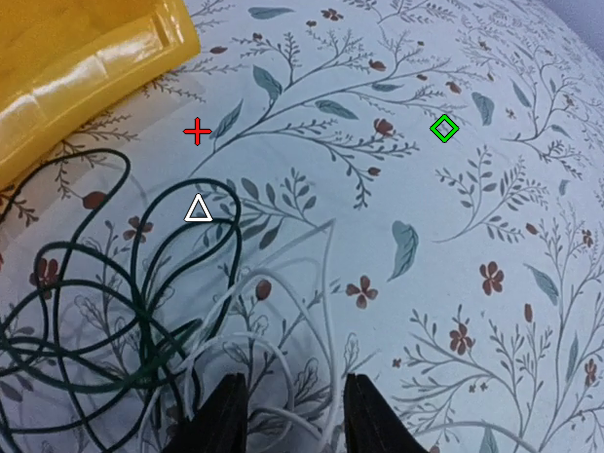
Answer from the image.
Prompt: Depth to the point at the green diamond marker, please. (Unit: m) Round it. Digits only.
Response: 0.17

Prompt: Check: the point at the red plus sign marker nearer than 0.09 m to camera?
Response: No

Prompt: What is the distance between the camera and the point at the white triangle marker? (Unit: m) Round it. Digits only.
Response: 0.13

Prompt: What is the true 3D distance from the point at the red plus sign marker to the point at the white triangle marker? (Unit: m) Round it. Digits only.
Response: 0.04

